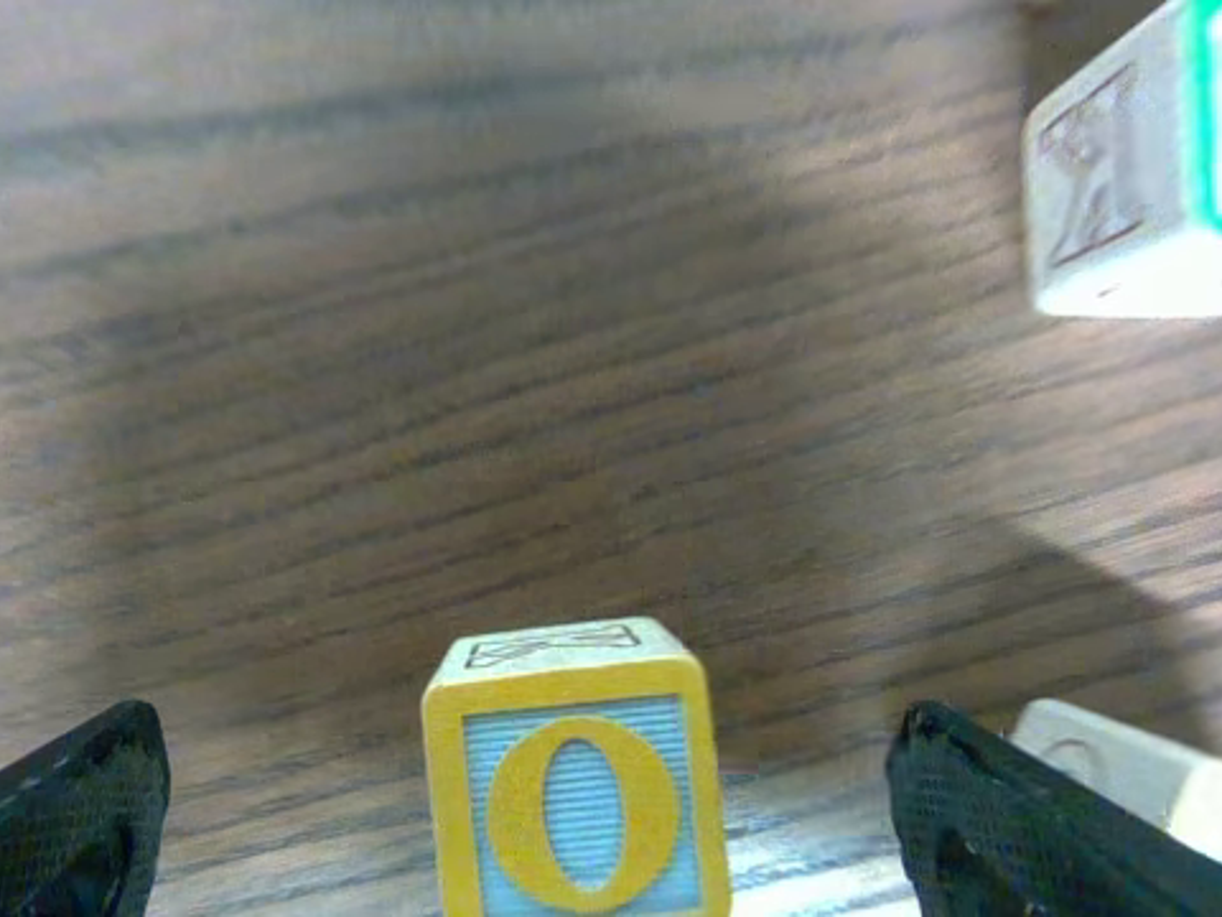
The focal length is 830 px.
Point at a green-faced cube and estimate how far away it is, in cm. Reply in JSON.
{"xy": [1179, 138], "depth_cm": 9.0}
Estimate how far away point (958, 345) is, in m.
0.12
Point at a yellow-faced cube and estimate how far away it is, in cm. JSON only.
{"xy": [568, 714], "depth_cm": 8.4}
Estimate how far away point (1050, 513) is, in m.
0.12
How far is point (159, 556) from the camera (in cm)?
11.7
